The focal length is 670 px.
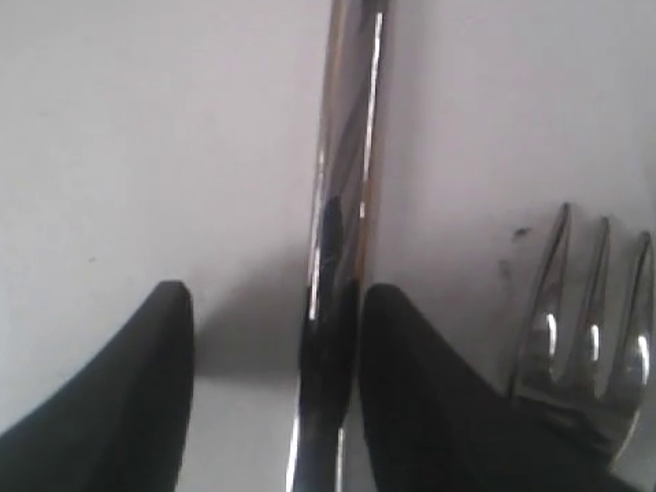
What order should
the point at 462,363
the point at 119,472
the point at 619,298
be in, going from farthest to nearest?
the point at 619,298 → the point at 462,363 → the point at 119,472

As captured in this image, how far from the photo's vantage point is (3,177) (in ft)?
0.406

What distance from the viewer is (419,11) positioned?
0.414ft

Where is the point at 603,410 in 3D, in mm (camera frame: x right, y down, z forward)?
(47, 28, 121)

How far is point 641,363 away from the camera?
121 mm

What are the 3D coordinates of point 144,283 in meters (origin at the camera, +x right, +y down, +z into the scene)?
(-0.034, 0.007, 0.124)

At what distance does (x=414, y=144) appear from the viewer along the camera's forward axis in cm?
12.6

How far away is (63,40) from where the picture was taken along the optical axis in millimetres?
125

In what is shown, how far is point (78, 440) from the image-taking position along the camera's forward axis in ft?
0.241

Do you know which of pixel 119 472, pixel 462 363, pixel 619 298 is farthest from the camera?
pixel 619 298

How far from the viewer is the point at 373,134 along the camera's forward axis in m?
0.121

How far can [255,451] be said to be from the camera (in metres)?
0.123

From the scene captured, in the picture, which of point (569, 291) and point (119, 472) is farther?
point (569, 291)

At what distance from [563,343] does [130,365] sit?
0.244 feet

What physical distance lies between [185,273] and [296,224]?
22mm

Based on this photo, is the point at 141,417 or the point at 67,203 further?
the point at 67,203

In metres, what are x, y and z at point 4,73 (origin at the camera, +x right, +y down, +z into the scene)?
(-0.061, -0.033, 0.124)

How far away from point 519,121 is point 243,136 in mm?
51

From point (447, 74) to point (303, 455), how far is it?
0.073 meters

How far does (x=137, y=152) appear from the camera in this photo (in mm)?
125
